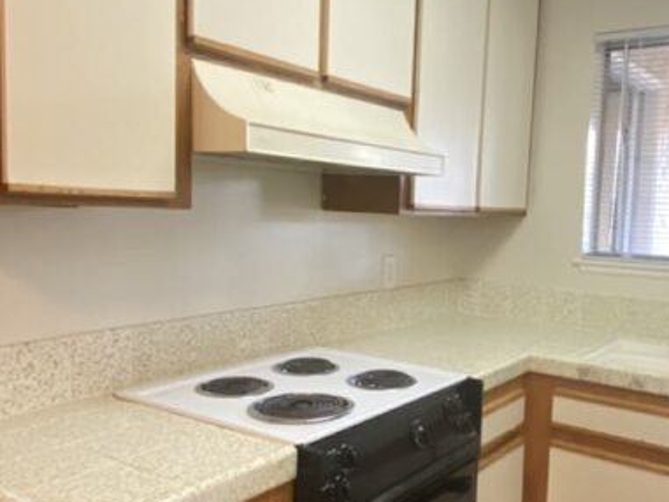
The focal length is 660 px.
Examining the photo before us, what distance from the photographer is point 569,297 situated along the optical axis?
2.58m

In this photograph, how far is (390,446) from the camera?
144cm

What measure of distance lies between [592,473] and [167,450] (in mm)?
1368

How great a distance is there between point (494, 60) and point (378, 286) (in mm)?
918

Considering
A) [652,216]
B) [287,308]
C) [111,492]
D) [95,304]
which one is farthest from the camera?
[652,216]

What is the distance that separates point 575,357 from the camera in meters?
2.06

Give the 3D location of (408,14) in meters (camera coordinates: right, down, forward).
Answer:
(0.22, -0.69, 1.98)

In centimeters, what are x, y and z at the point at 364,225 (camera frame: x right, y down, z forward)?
(11, -9, 235)

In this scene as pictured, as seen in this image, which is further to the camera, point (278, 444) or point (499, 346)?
point (499, 346)

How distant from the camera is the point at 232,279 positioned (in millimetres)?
1909

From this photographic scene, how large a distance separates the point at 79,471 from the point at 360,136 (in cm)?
97

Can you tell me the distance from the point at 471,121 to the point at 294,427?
1.36 m

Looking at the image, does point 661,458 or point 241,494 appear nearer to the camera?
point 241,494

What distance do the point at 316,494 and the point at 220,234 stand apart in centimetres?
85

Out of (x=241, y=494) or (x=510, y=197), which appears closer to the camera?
(x=241, y=494)

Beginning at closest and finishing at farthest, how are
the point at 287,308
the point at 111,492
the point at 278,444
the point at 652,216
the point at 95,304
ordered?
the point at 111,492
the point at 278,444
the point at 95,304
the point at 287,308
the point at 652,216

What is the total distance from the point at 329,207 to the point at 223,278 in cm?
46

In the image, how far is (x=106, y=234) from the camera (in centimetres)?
161

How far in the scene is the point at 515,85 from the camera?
8.27 ft

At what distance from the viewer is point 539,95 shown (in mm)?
2660

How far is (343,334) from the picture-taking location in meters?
2.28

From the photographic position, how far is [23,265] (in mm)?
1462

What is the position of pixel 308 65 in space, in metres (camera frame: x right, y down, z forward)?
(-0.06, -0.45, 1.67)
